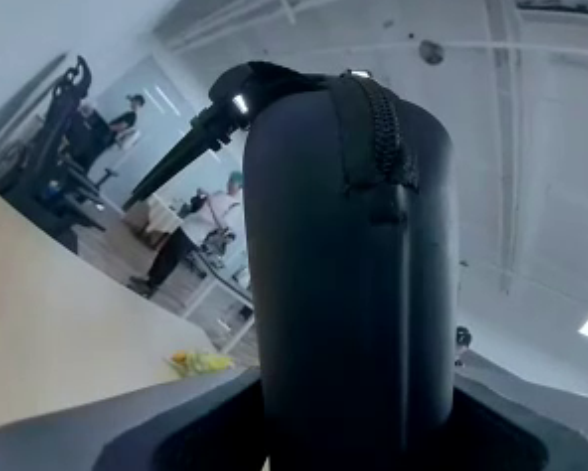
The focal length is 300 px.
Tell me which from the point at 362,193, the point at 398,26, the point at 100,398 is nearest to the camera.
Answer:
the point at 362,193

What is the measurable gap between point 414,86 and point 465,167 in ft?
3.814

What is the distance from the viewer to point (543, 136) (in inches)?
80.57

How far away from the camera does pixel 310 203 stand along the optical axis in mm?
72

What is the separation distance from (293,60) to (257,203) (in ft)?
15.554

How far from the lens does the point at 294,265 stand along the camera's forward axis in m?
0.075

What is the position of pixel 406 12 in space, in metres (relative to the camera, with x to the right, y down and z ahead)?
(0.962, -2.046, 2.218)

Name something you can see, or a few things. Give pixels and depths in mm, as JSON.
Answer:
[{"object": "case", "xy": [350, 354], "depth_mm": 71}]

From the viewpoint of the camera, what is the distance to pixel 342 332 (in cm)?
7.1

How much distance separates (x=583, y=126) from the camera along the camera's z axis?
1.671m

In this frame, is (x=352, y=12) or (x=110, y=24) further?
(x=352, y=12)

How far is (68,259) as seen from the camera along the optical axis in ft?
2.358

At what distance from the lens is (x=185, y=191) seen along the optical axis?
197.69 inches

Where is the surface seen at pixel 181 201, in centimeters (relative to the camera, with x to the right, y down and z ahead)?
(-189.9, -55.6, 502.0)

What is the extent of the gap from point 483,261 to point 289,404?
5.119m

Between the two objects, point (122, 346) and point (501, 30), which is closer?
point (122, 346)

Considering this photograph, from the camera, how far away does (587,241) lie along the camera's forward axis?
2.361m

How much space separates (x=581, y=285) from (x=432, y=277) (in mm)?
4561
